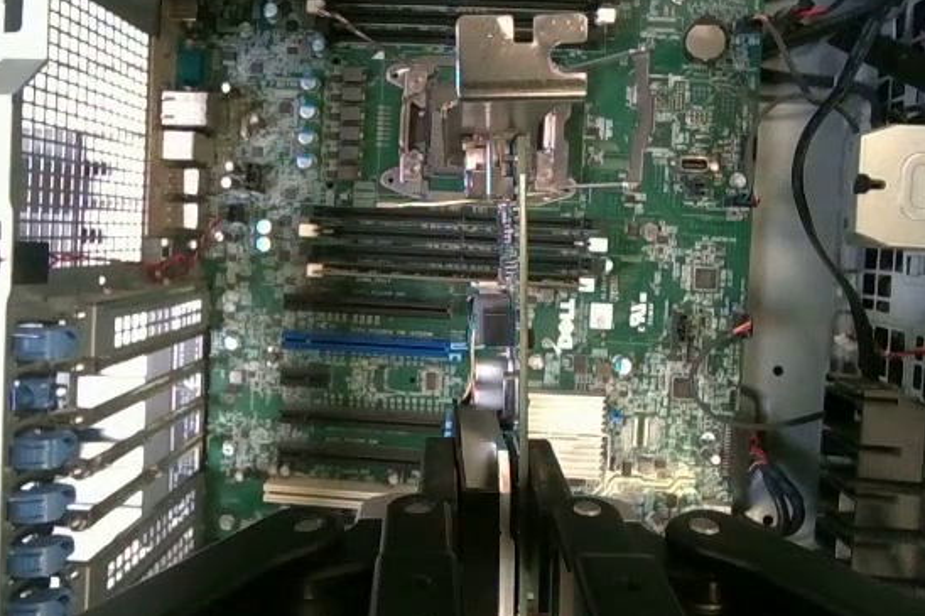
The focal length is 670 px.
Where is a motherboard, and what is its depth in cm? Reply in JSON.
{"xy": [355, 257], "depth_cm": 35.1}
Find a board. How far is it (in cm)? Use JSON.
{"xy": [616, 340], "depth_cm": 34.7}
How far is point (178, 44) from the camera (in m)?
0.348
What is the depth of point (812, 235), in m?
0.306
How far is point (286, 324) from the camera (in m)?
0.359
